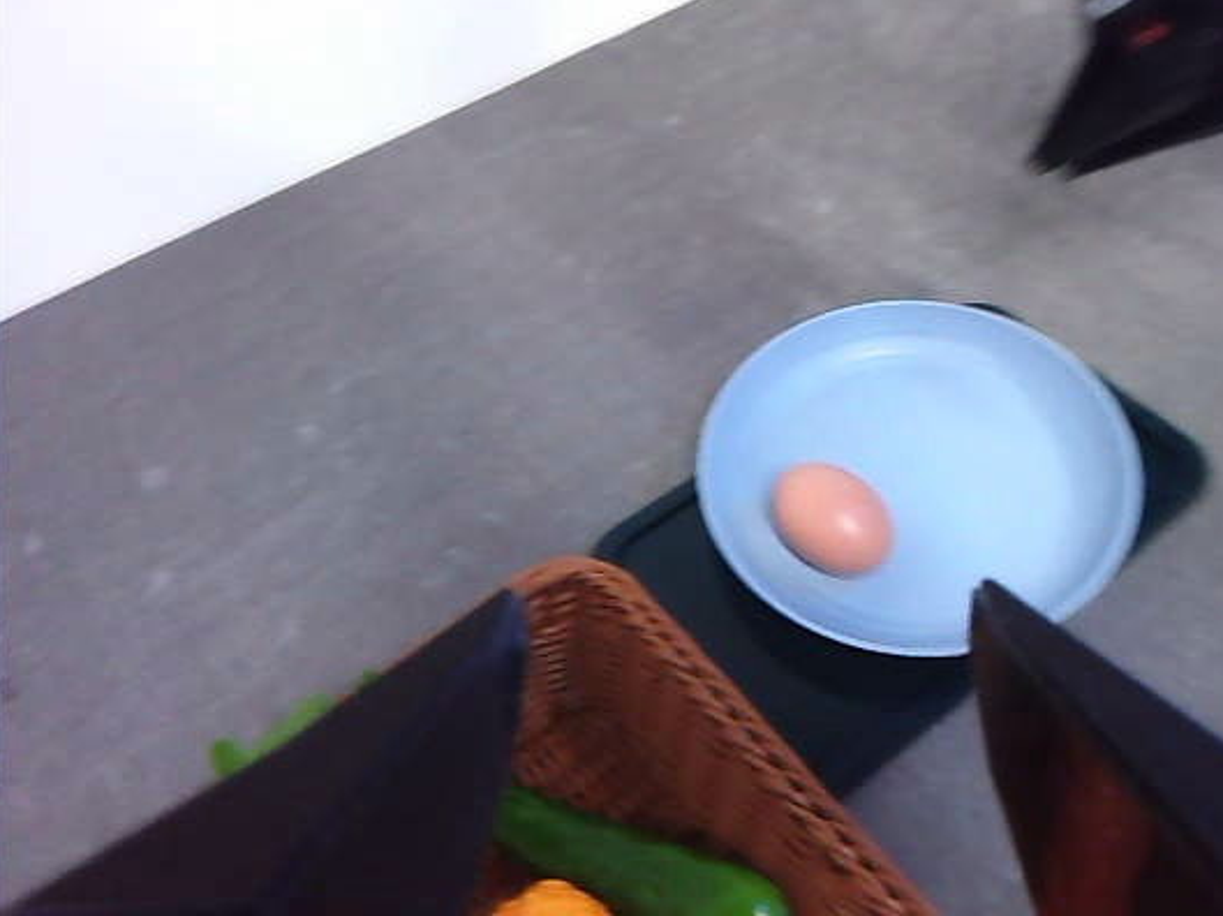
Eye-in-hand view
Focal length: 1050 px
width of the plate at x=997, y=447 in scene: 8.1 inches.
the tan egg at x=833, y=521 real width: 2.5 inches.
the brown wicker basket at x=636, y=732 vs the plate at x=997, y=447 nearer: The brown wicker basket.
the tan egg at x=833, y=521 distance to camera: 18.7 inches.
